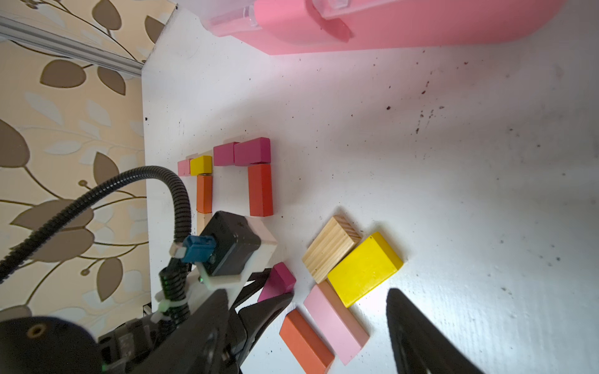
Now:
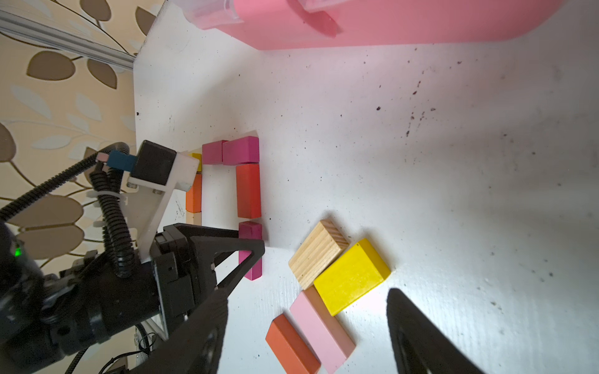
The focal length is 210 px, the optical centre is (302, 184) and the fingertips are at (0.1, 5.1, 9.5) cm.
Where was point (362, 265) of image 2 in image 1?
[375, 257]
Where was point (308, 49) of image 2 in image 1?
[319, 53]
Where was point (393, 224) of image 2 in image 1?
[405, 217]
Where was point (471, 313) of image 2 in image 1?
[482, 299]
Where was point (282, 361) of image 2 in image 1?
[296, 355]
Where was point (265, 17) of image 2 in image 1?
[284, 24]
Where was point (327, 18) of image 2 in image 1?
[341, 24]
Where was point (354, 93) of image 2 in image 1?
[364, 94]
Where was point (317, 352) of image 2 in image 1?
[332, 344]
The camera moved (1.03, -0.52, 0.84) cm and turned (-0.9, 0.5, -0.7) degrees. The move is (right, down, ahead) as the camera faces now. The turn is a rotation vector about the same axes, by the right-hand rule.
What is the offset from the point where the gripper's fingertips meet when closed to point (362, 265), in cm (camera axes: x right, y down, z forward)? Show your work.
Match in image 1: (375, 257)
Lens distortion: small
With the camera's turn undone = (375, 257) rotated by (0.9, -0.5, 0.7) degrees = (372, 254)
Shift in y = 254 - 265 = -11 px
Pixels from centre = 254 - 184 = 70 px
Depth = (focal length * move down - pixels from centre * move ahead) / shift = (210 * (-0.52) - 70 * 0.84) / (-11) = (-109.2 - 58.8) / (-11) = -168 / (-11) = 15.3 cm
Right of the camera: about 4.4 cm
Down from the camera: about 5.5 cm
From the fingertips = (right, down, depth) - fingertips = (4.4, 5.5, 15.3) - (0.1, 5.1, 9.5) = (4.3, 0.4, 5.8) cm
Is that point where the fingertips would close? no
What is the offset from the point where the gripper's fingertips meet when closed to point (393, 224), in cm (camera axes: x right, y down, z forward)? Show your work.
Match in image 1: (405, 217)
Lens distortion: small
With the camera's turn undone = (405, 217) rotated by (0.9, -0.5, 0.7) degrees = (402, 215)
Shift in x = 402 - 393 = 9 px, too small to triangulate
Depth: about 15.3 cm
Right of the camera: about 6.6 cm
Down from the camera: about 2.7 cm
From the fingertips = (right, down, depth) - fingertips = (6.6, 2.7, 15.3) - (0.1, 5.1, 9.5) = (6.5, -2.4, 5.8) cm
Is that point where the fingertips would close? no
